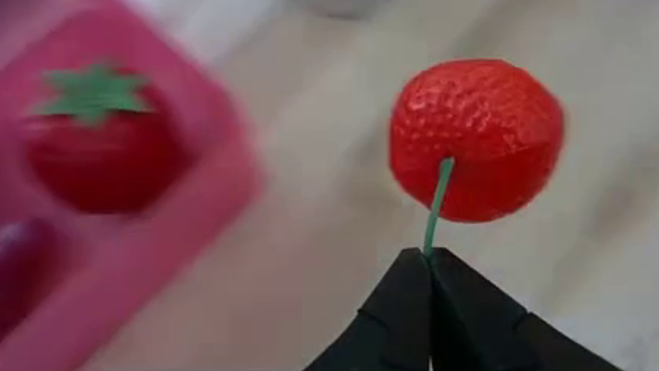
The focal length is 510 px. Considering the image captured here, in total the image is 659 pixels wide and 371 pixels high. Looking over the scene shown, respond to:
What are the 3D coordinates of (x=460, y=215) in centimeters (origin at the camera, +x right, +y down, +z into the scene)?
(3.0, 0.7, 11.4)

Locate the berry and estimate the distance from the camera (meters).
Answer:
[476,140], 0.102 meters

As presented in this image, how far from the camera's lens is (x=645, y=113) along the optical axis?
9.60 inches

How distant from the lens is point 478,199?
109 mm

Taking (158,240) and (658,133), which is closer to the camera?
(158,240)

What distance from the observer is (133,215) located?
0.257m

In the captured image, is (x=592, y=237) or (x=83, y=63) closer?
(x=592, y=237)

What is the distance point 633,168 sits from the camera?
236 millimetres

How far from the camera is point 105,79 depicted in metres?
0.230

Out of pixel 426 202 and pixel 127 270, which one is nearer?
pixel 426 202

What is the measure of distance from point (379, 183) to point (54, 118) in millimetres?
143

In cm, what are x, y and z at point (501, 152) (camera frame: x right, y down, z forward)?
(3.6, -0.7, 10.2)

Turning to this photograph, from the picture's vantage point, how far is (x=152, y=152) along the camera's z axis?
0.228 m

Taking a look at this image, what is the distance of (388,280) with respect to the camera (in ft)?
0.287

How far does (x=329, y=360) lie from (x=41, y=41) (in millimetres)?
315

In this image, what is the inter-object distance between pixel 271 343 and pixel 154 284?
60 mm

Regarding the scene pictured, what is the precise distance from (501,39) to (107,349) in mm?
253

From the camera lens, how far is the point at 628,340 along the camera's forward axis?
21.3cm
